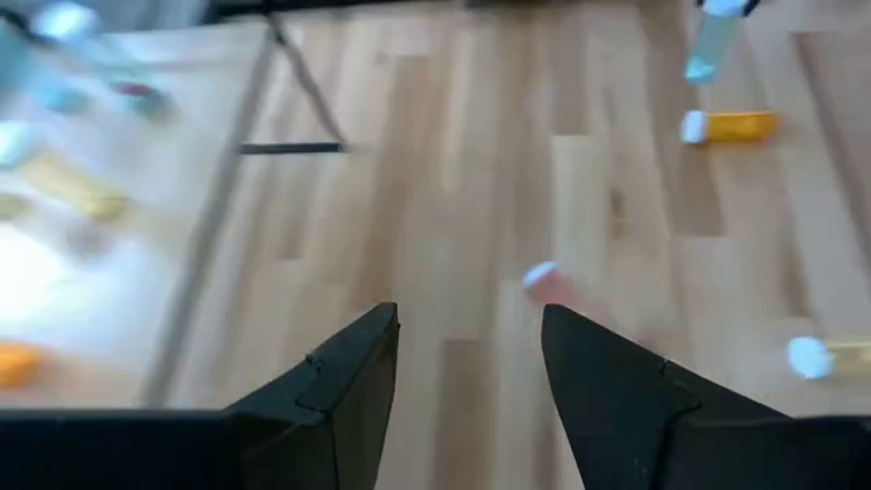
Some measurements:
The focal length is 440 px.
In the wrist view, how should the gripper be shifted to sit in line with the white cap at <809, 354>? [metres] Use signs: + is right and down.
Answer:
[+0.233, +0.108]
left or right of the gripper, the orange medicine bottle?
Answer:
right
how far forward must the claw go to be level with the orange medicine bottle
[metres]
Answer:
0.279
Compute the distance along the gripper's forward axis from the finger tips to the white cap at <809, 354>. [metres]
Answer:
0.150
